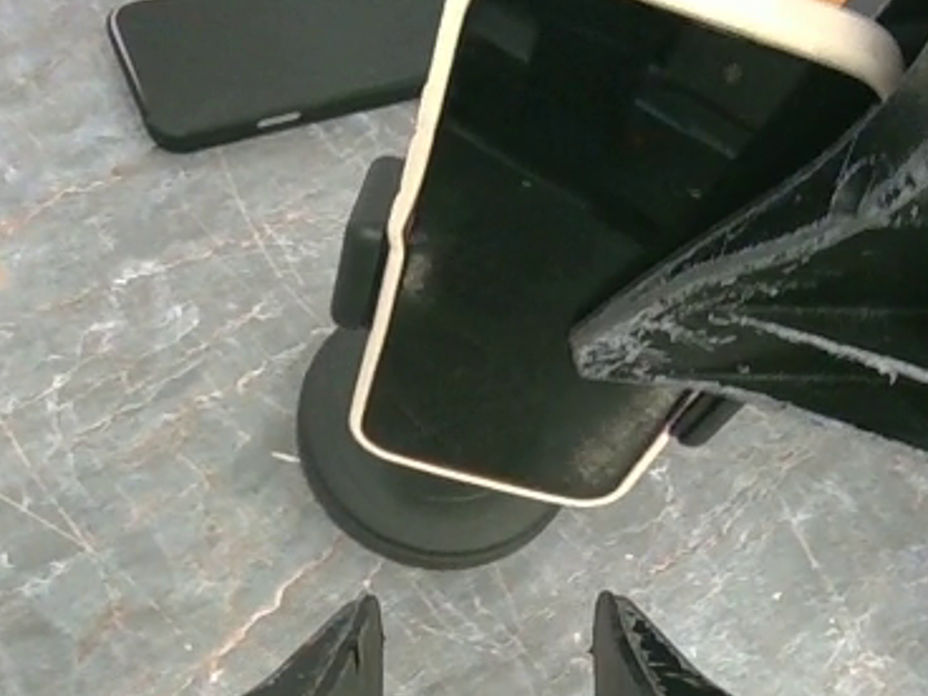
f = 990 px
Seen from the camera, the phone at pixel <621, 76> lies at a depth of 15.7 cm.
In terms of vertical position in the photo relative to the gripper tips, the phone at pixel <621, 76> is further up.
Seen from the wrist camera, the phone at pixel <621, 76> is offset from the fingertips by 2.1 cm right.
